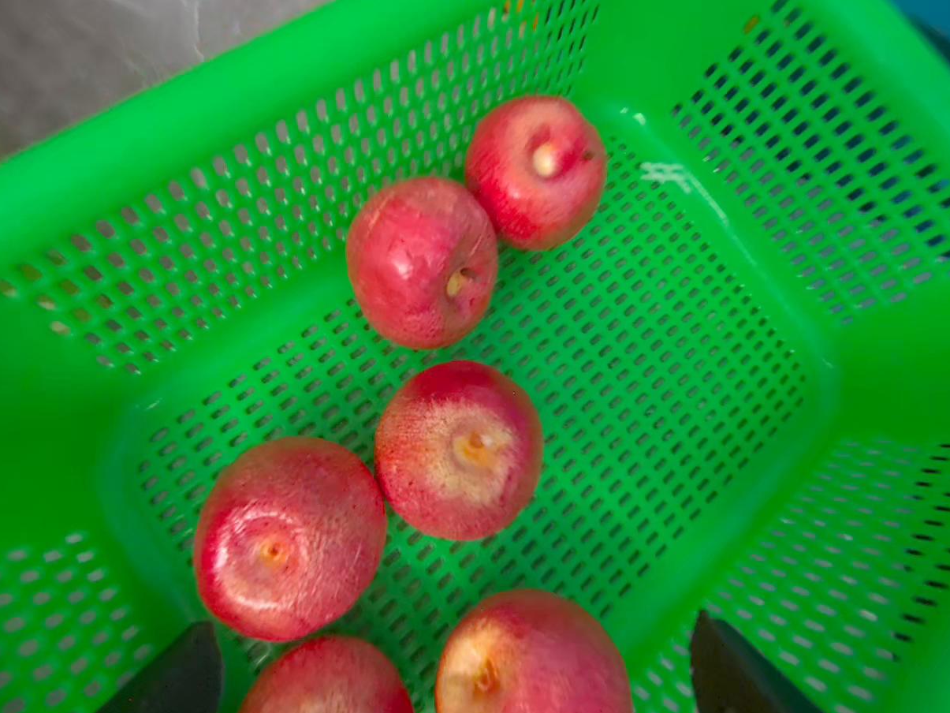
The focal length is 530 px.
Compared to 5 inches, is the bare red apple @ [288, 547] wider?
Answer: No
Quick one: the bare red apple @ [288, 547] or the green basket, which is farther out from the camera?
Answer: The green basket
